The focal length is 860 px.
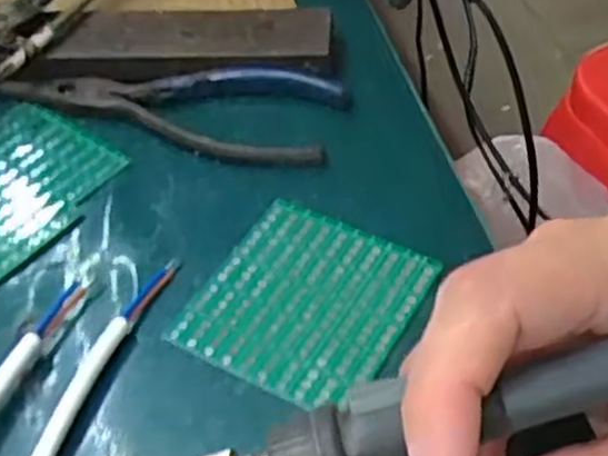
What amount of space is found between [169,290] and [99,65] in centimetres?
11.7

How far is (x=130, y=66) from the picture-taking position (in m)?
0.371

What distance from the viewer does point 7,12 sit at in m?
0.373

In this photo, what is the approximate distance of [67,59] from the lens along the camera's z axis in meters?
0.373

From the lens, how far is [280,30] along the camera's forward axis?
36.8 centimetres

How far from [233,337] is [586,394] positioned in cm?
13.9

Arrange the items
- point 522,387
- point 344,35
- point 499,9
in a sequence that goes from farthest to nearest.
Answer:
point 499,9 → point 344,35 → point 522,387

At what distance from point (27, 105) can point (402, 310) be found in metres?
0.189

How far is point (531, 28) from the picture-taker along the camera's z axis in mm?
1500

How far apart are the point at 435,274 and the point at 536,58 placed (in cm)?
132.8

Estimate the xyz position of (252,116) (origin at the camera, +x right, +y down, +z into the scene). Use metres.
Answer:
(-0.020, -0.046, 0.358)

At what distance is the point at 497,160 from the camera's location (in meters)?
0.579

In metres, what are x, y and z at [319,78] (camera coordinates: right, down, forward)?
(0.007, -0.062, 0.357)

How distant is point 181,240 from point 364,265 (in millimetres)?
68

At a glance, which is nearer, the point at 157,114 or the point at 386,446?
the point at 386,446

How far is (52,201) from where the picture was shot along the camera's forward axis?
0.341m

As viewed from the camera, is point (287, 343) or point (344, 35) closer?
point (287, 343)

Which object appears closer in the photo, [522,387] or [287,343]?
[522,387]

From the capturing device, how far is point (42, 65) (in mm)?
375

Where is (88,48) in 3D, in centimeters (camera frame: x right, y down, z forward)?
(-8.9, -7.6, 37.4)

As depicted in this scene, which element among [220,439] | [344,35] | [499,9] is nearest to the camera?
[220,439]

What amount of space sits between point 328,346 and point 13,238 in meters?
0.127

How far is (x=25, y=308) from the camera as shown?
0.311 metres
